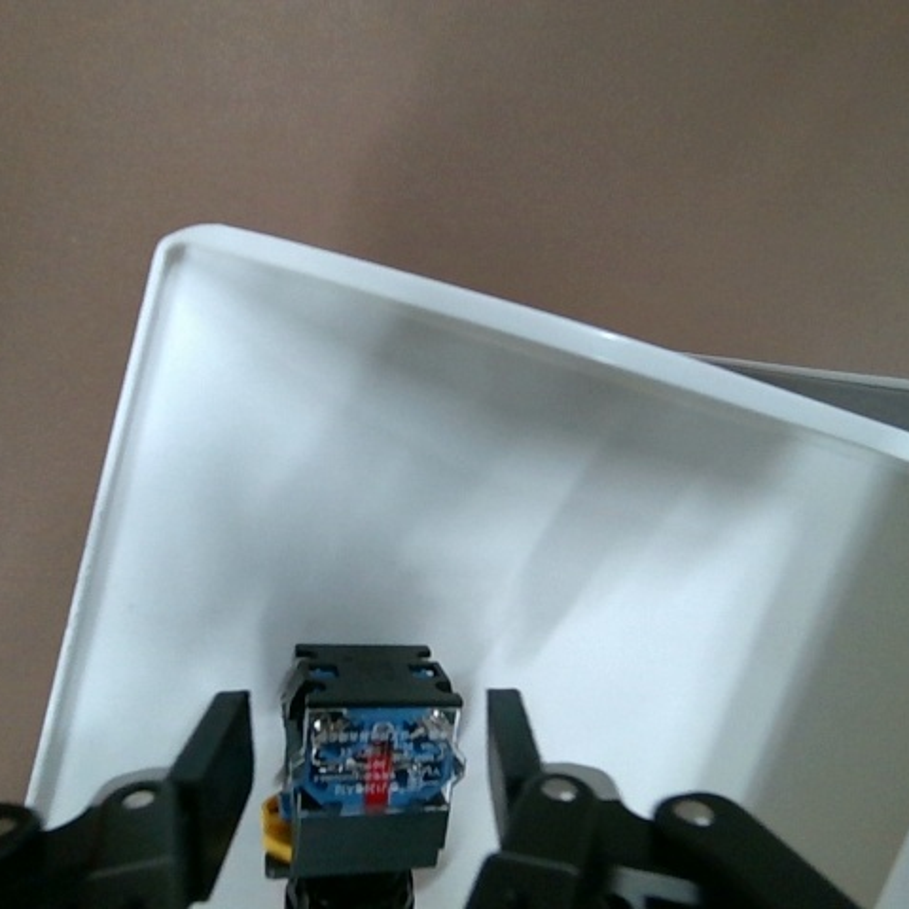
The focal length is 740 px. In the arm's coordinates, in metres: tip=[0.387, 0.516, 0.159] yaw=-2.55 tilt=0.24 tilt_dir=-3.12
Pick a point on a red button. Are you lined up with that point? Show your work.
Red button: pixel (372, 767)
Going straight down, the gripper lands at: (367, 724)
Offset right in the picture ≈ 0.001 m
Offset up in the picture ≈ -0.008 m
Picture right, in the arm's axes = (cos(yaw), sin(yaw)) = (cos(-2.55), sin(-2.55)) = (-0.830, -0.558)
Picture up, in the arm's axes = (-sin(yaw), cos(yaw)) = (0.558, -0.830)
Move = offset right * picture right + offset up * picture up = 0.001 * (-0.830, -0.558) + (-0.008) * (0.558, -0.830) = (-0.005, 0.006) m
Target = tip + move = (0.387, 0.516) + (-0.005, 0.006) = (0.382, 0.522) m
Length of the move = sqrt((-0.005)^2 + 0.006^2) = 0.008 m
Lined up (within 0.02 m)? 0.008 < 0.02, so yes
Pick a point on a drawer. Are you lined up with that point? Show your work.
Drawer: pixel (146, 476)
Going straight down, the gripper lands at: (367, 724)
Offset right in the picture ≈ -0.046 m
Offset up in the picture ≈ 0.052 m
Picture right, in the arm's axes = (cos(yaw), sin(yaw)) = (cos(-2.55), sin(-2.55)) = (-0.830, -0.558)
Picture up, in the arm's axes = (-sin(yaw), cos(yaw)) = (0.558, -0.830)
Move = offset right * picture right + offset up * picture up = -0.046 * (-0.830, -0.558) + 0.052 * (0.558, -0.830) = (0.067, -0.017) m
Target = tip + move = (0.387, 0.516) + (0.067, -0.017) = (0.454, 0.499) m
Length of the move = sqrt(0.067^2 + (-0.017)^2) = 0.069 m
Lined up (within 0.02 m)? 0.069 >= 0.02, so no
